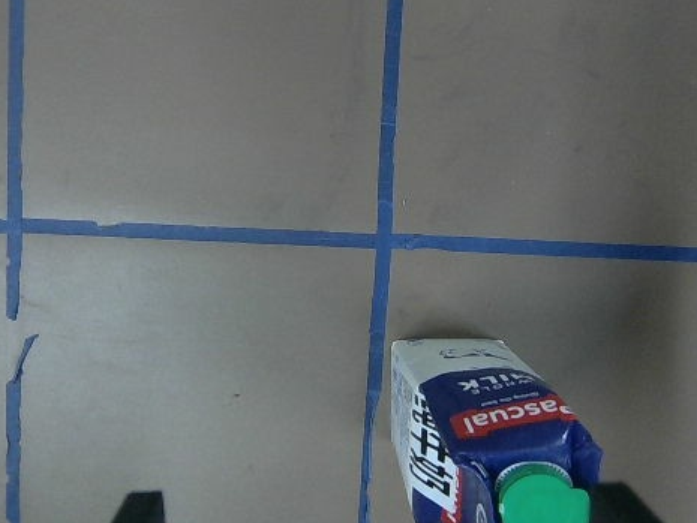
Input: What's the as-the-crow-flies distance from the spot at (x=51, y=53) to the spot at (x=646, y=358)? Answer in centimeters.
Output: 44.4 cm
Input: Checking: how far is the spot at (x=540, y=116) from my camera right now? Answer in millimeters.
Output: 454 mm
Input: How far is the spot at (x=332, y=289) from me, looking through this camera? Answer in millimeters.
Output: 465 mm
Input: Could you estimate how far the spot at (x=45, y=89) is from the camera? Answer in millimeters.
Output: 441 mm
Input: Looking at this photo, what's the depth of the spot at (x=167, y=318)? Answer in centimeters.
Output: 46.4 cm
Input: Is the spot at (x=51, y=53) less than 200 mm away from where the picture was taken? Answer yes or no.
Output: no
